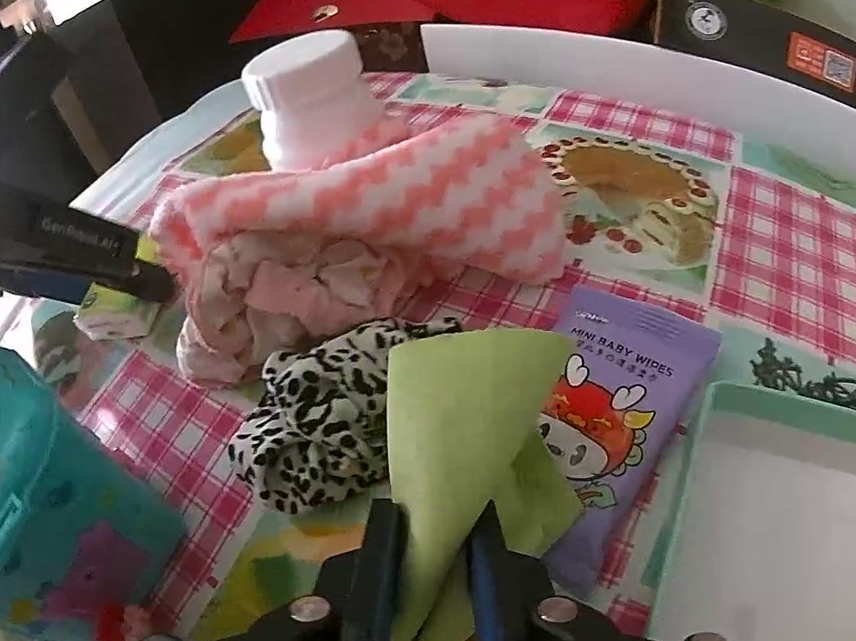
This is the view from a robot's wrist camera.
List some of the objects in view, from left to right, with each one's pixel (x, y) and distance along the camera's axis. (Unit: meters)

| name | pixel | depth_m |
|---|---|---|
| light pink cloth | [254, 296] | 0.166 |
| white plastic bottle | [310, 92] | 0.167 |
| leopard print scrunchie | [316, 435] | 0.141 |
| pink striped cloth | [469, 190] | 0.167 |
| purple baby wipes pack | [634, 367] | 0.158 |

